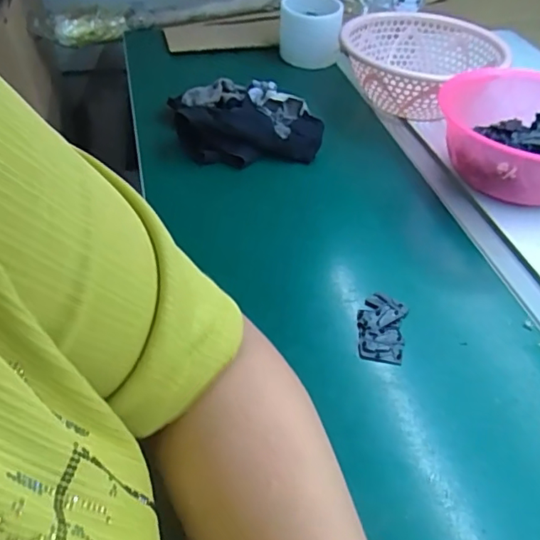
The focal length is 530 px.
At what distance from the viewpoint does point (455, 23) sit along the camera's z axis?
68.9 cm

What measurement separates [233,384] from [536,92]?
501mm

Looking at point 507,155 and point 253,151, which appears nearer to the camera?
point 507,155

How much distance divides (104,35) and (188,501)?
31.29 inches

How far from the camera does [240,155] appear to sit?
581mm

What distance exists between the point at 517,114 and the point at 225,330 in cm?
47.9

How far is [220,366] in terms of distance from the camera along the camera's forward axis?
0.26 meters

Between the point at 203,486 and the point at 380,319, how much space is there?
22.2 cm

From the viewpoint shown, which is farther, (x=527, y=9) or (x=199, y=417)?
(x=527, y=9)

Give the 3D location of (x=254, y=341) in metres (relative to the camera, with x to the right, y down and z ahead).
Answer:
(-0.008, 0.040, 0.286)

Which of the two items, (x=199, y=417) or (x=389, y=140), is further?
(x=389, y=140)

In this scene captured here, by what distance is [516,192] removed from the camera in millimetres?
497

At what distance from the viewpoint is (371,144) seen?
61.8 centimetres

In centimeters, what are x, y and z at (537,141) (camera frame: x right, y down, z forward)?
(27.9, -13.3, 54.3)

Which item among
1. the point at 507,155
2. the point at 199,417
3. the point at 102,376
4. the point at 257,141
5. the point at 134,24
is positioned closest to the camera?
the point at 102,376

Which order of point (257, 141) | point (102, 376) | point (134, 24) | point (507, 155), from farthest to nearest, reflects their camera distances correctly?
1. point (134, 24)
2. point (257, 141)
3. point (507, 155)
4. point (102, 376)

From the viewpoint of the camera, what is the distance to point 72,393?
20.9 centimetres

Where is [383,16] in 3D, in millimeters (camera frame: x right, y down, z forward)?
(147, -322, 697)

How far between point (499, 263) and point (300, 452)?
0.32 metres

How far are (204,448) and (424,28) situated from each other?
0.65 m

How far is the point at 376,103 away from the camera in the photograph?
0.67m

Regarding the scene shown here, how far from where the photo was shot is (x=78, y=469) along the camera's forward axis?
190 mm

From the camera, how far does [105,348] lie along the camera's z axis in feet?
0.72
